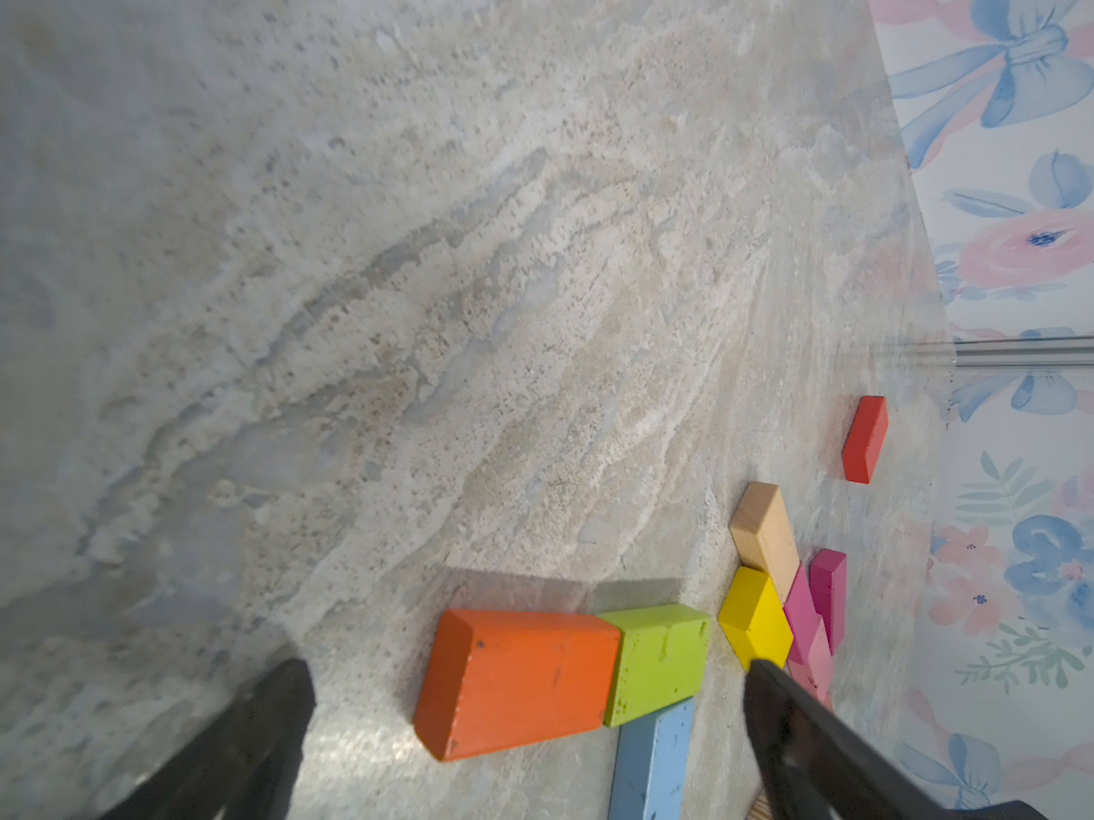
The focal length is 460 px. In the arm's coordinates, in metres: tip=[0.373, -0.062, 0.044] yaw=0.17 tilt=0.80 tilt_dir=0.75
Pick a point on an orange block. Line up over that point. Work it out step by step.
Orange block: at (509, 661)
Spot straight below the gripper: (482, 641)
Offset right in the picture ≈ 0.008 m
Offset up in the picture ≈ -0.007 m
Picture right, in the arm's axes = (cos(yaw), sin(yaw)) = (cos(0.17), sin(0.17)) = (0.986, 0.169)
Picture up, in the arm's axes = (-sin(yaw), cos(yaw)) = (-0.169, 0.986)
Move = offset right * picture right + offset up * picture up = 0.008 * (0.986, 0.169) + (-0.007) * (-0.169, 0.986) = (0.009, -0.006) m
Goal = tip + move = (0.373, -0.062) + (0.009, -0.006) = (0.382, -0.068) m
Distance to move = sqrt(0.009^2 + (-0.006)^2) = 0.011 m
Lined up already (within 0.02 m)? 0.011 < 0.02, so yes
